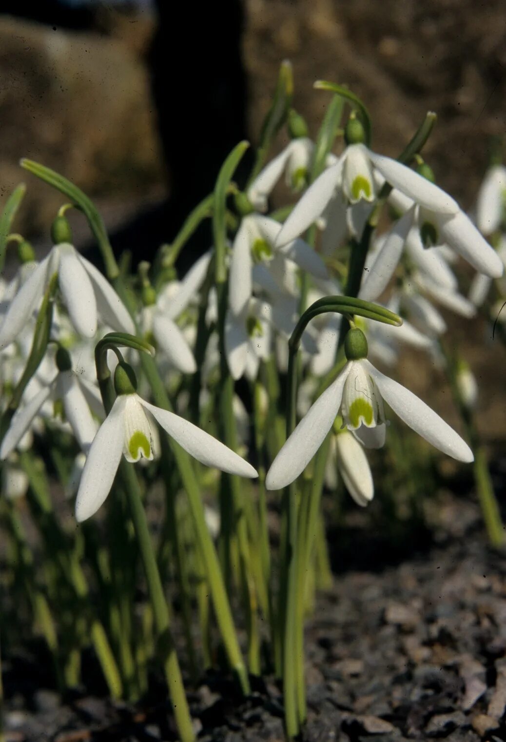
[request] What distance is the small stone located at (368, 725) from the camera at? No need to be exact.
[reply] The distance between the lens and the small stone located at (368, 725) is 10 inches.
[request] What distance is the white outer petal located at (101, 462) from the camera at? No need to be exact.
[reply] The distance between the lens and the white outer petal located at (101, 462) is 8 inches.
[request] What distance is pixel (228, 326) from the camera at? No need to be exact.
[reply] The distance between the lens and pixel (228, 326) is 10 inches.
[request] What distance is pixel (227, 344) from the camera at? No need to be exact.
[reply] The distance between the lens and pixel (227, 344) is 10 inches.
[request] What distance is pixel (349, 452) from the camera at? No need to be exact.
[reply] The distance between the lens and pixel (349, 452) is 9 inches.
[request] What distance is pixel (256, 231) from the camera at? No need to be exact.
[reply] The distance between the lens and pixel (256, 231) is 10 inches.
